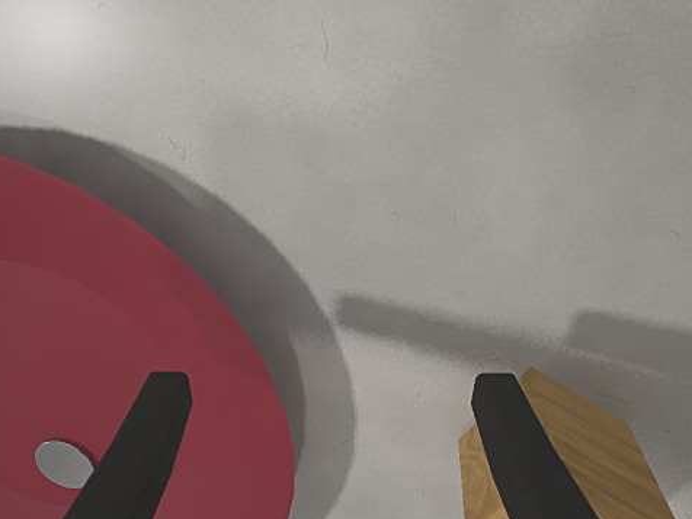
Query: If I want the fingers aimed exactly at the block, how do I shift them without going forward?
(1) 0.062 meters right, 0.022 meters up
(2) 0.062 meters left, 0.022 meters down
(3) 0.062 meters right, 0.022 meters down
(4) 0.062 meters left, 0.022 meters up
Result: 3
Query: What lateral offset do the fingertips have to make up to be aligned with the coin?
(1) 0.096 meters right
(2) 0.096 meters left
Result: 2
Query: Looking at the image, does the spot at pixel (212, 53) sit to the right of the end effector?
(1) Yes
(2) No
Result: 2
Query: How far would my fingertips travel in a straight line to get to the plate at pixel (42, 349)?
(1) 0.197 meters
(2) 0.356 meters
(3) 0.646 meters
(4) 0.108 meters
Result: 4
Query: Relative to my fingertips, how far to the side is the spot at pixel (534, 380)?
(1) 0.056 meters right
(2) 0.056 meters left
Result: 1
Query: sideways offset the spot at pixel (422, 221) vs gripper
(1) 0.024 meters right
(2) 0.024 meters left
Result: 1
Query: What advance is still needed to bring the fingertips level with the coin?
(1) 0.040 meters
(2) 0.019 meters
(3) 0.084 meters
Result: 1
